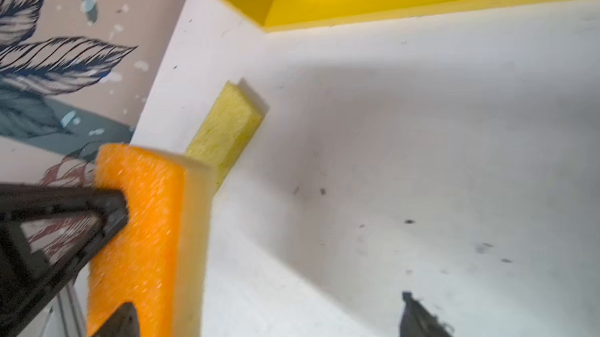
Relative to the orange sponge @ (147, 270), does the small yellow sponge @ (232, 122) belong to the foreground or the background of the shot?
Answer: The background
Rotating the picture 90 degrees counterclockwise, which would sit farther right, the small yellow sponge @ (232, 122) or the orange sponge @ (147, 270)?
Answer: The orange sponge
